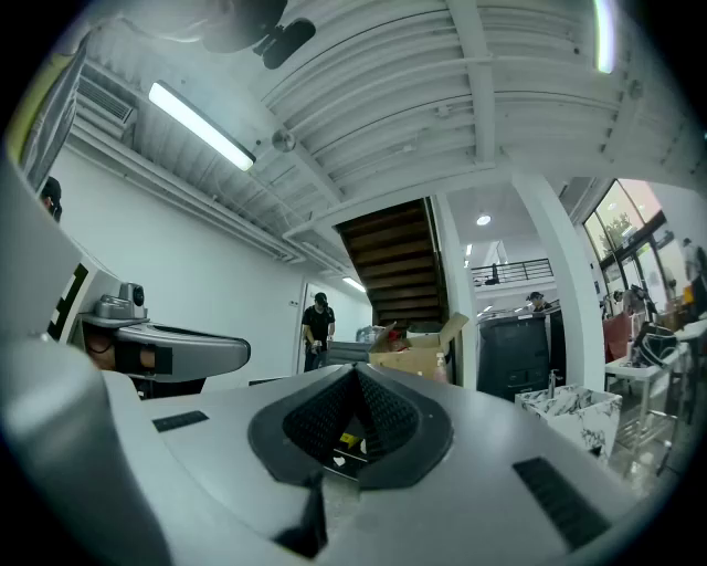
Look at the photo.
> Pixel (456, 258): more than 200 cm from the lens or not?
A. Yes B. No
B
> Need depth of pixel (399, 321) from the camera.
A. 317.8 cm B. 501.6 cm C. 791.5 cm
A
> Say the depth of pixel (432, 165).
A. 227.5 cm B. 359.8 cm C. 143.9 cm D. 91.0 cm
C
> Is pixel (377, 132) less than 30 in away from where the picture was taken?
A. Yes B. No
B
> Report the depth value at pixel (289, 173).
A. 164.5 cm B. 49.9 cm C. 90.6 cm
A
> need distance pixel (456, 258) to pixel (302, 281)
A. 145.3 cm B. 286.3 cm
B
